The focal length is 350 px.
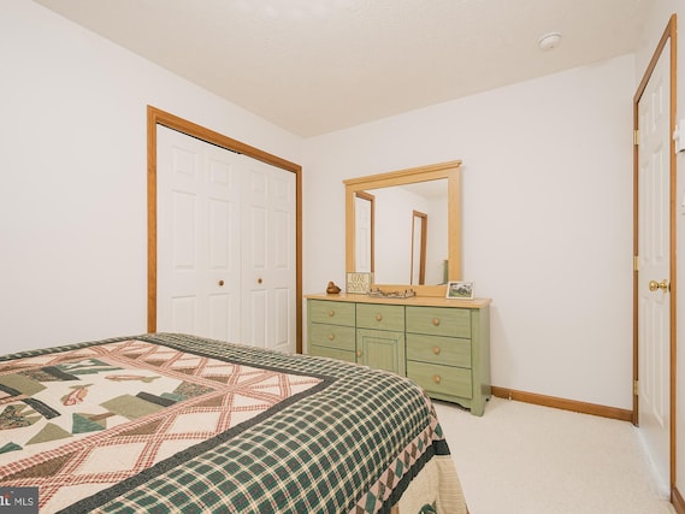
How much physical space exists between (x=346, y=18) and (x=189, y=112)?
54.3 inches

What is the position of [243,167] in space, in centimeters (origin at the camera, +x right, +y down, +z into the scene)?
(-89, -80, 313)

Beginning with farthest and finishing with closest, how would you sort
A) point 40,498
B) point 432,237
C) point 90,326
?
point 432,237
point 90,326
point 40,498

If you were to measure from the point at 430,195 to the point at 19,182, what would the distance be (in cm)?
275

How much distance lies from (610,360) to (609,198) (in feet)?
3.64

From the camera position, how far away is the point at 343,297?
3035 millimetres

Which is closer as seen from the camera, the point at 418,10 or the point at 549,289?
the point at 418,10

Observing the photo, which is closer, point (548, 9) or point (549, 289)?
point (548, 9)

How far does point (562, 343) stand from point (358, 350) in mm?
1515

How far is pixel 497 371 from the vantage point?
2.77m

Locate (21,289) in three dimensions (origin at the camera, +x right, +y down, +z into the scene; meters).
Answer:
(-1.66, 0.17, 1.79)

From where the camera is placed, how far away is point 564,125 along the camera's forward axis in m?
2.56

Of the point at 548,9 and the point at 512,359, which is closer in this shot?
the point at 548,9

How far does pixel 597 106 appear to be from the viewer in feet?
8.03

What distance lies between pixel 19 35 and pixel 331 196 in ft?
8.18

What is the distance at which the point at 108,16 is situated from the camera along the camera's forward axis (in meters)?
1.97

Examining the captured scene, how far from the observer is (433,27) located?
208cm

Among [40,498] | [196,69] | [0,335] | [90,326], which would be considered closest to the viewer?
[40,498]

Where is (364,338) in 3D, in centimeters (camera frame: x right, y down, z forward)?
(18, 67, 285)

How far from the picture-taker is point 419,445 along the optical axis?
1.02m

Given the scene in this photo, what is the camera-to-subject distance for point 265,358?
4.33 ft

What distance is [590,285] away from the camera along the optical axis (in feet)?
8.05

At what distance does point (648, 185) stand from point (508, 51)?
119 cm
